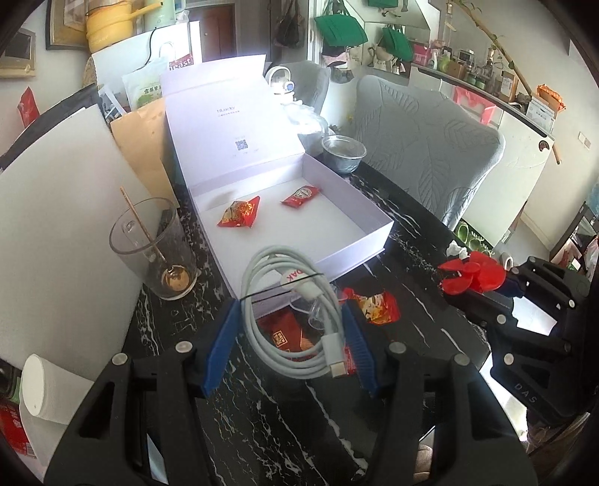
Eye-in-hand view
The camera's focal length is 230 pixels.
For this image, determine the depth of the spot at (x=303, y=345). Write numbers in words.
Twenty-three centimetres

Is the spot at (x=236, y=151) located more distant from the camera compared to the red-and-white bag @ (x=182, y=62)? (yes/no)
No

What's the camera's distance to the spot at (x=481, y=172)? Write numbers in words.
Thirty-seven centimetres

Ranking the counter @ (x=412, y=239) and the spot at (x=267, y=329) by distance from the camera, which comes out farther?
The counter @ (x=412, y=239)

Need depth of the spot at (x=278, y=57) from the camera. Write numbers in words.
Two hundred thirty centimetres

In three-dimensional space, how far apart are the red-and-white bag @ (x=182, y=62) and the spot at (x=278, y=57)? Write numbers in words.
Two hundred thirty centimetres

